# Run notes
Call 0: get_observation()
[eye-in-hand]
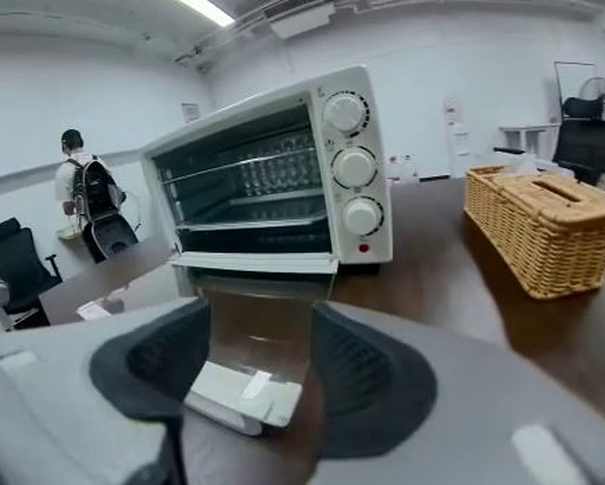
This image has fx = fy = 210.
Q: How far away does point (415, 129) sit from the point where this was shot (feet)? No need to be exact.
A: ~10 feet
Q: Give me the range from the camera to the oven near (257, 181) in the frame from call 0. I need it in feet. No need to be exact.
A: ~2 feet
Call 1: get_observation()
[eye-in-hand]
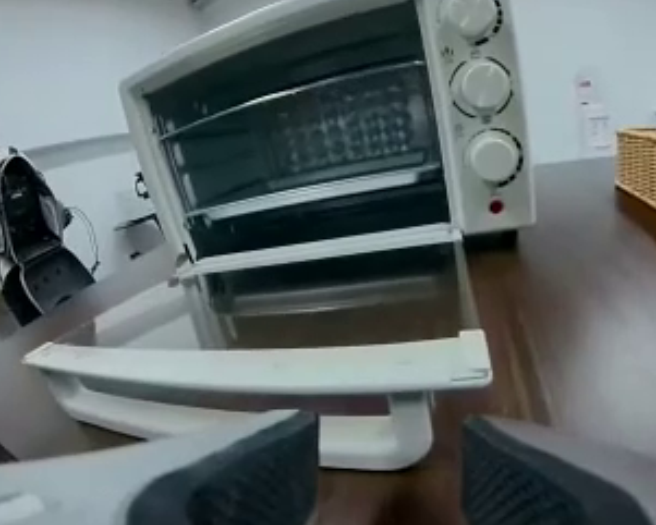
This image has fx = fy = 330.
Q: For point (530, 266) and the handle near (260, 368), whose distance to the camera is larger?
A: point (530, 266)
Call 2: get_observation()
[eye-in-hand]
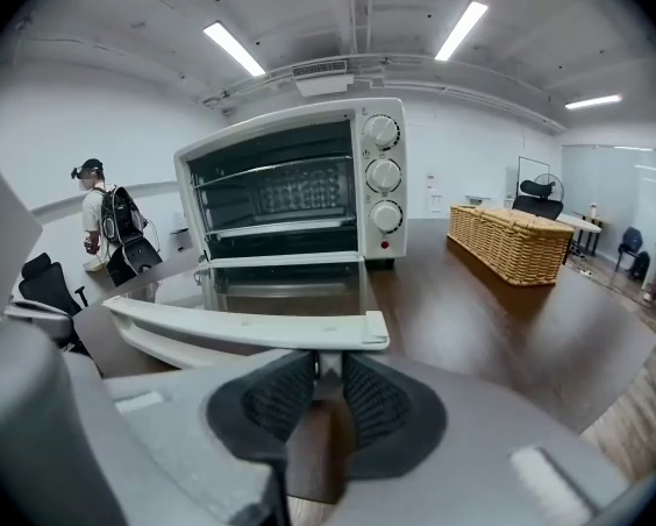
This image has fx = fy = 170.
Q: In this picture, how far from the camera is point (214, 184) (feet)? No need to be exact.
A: ~1 foot
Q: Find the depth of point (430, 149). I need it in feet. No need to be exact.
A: ~9 feet
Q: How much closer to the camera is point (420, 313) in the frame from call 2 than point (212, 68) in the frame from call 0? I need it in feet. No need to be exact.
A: 9 feet
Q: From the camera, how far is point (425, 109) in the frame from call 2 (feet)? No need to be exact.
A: ~8 feet
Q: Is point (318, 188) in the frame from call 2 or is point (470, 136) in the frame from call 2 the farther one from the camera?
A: point (470, 136) in the frame from call 2
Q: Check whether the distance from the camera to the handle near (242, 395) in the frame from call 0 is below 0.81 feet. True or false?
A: true
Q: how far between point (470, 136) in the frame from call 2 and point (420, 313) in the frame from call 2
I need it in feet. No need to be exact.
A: ~15 feet
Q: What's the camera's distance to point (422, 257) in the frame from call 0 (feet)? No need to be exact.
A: ~1 foot
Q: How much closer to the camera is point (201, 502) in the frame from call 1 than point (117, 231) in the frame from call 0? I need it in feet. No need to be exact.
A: 4 feet
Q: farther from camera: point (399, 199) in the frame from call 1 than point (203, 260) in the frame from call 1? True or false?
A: false
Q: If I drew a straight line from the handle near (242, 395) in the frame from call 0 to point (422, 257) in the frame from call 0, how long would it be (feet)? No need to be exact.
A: ~1 foot
